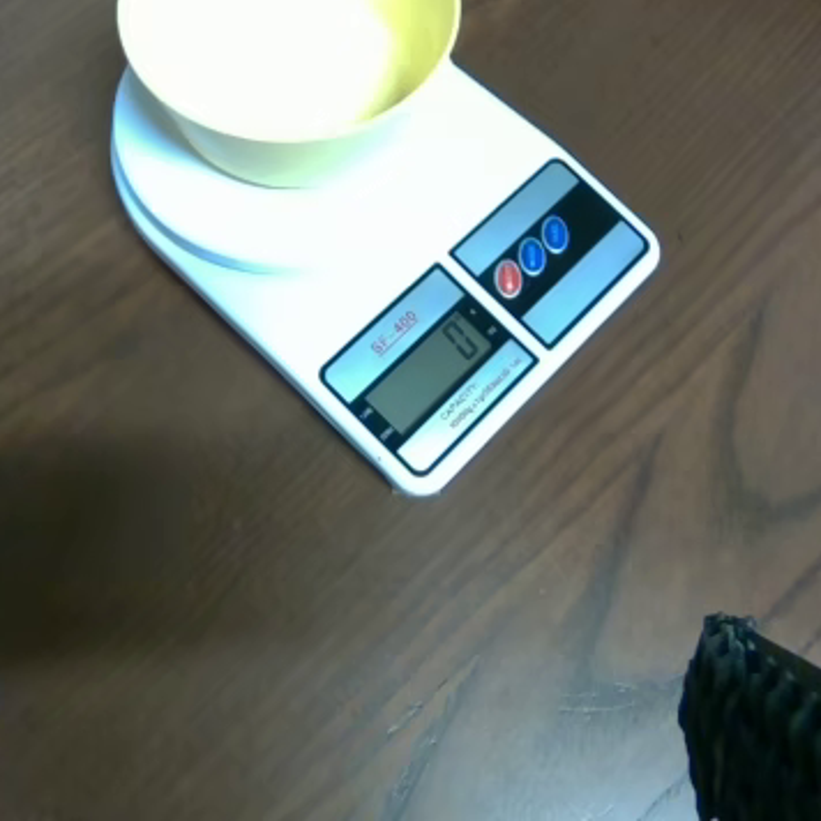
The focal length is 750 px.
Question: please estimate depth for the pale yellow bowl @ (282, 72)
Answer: 11.5 in

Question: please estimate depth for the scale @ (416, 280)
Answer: 11.5 in

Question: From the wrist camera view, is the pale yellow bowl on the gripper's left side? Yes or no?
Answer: Yes

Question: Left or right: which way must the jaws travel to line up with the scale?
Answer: Right

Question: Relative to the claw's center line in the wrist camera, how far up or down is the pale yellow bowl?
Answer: Up 2.4 in

